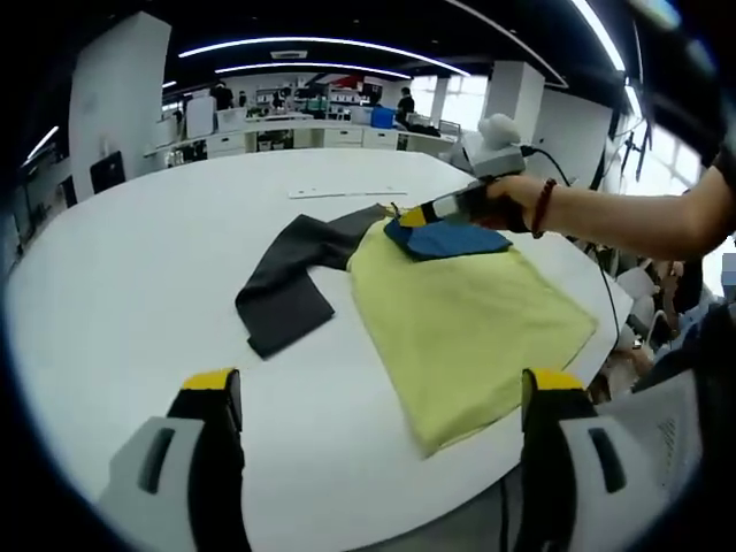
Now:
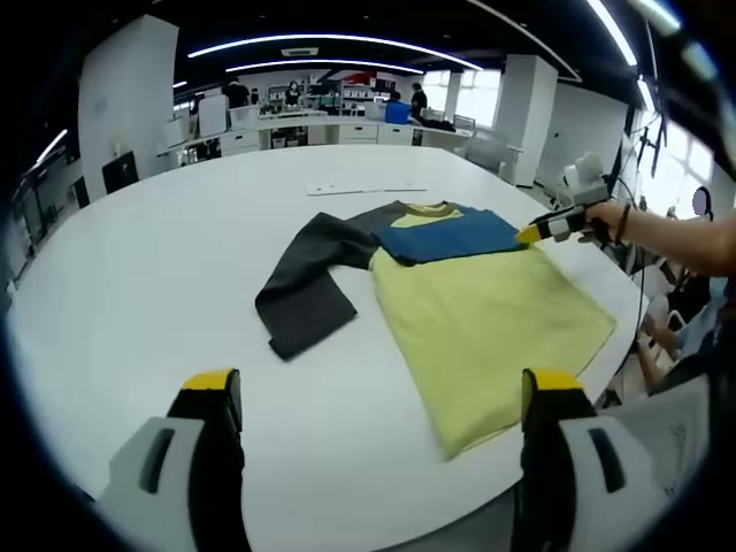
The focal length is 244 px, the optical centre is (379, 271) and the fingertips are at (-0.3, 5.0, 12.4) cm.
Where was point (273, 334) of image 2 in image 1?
[251, 332]
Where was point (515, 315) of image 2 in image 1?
[493, 315]
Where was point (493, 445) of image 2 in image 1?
[471, 444]
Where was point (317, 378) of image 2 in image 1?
[295, 376]
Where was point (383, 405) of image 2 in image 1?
[360, 403]
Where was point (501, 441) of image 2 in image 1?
[479, 439]
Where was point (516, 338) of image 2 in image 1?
[494, 338]
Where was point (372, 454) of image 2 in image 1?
[350, 452]
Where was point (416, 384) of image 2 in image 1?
[393, 383]
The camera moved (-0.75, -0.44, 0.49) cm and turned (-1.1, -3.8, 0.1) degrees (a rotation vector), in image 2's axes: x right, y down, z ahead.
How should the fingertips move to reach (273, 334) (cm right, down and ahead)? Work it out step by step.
Match in image 1: (251, 332)
Lens distortion: too large to triangulate
Estimated depth ≈ 22.2 cm
Right of the camera ≈ -10.7 cm
Down from the camera ≈ 6.3 cm
Offset = (right, down, depth) − fingertips = (-10.7, 6.3, 22.2) − (-0.3, 5.0, 12.4) = (-10.4, 1.3, 9.8) cm
Between the fingers? no
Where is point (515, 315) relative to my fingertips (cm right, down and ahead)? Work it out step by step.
Match in image 1: (493, 315)
Lens distortion: too large to triangulate
Estimated depth ≈ 27.3 cm
Right of the camera ≈ 17.4 cm
Down from the camera ≈ 5.7 cm
Offset = (right, down, depth) − fingertips = (17.4, 5.7, 27.3) − (-0.3, 5.0, 12.4) = (17.7, 0.7, 14.9) cm
Between the fingers? no
